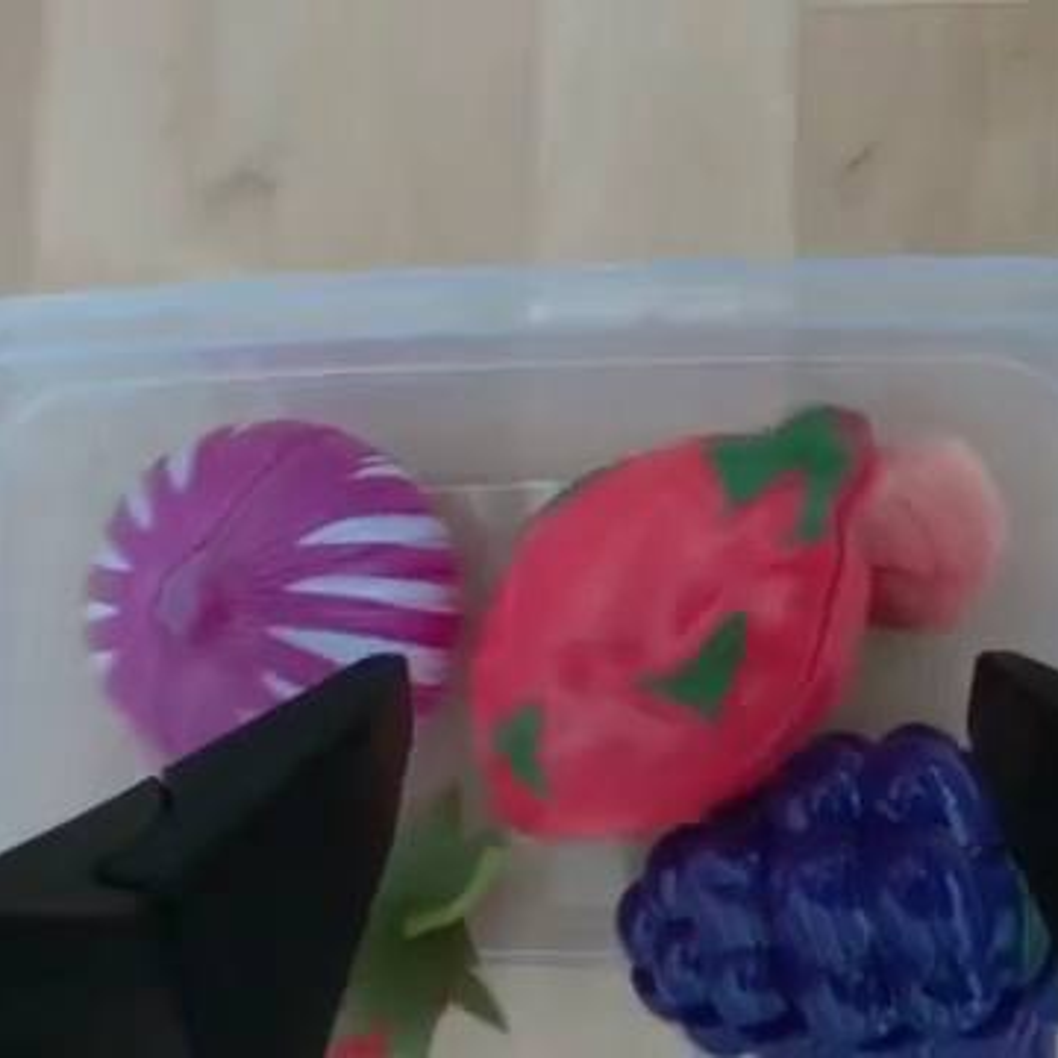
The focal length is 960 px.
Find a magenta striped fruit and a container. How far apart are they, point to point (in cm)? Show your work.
Magenta striped fruit: at (274, 568), depth ≈ 12.7 cm
Container: at (1053, 365), depth ≈ 12.0 cm
Gap across the image ≈ 10.4 cm
Depth gap = 12.7 − 12.0 = 0.7 cm
Distance = √(gap across the image² + depth gap²) = √(10.4² + 0.7²) = 10.4 cm
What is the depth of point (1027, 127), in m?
0.165
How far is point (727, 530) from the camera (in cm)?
11.8
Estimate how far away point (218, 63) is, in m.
0.176
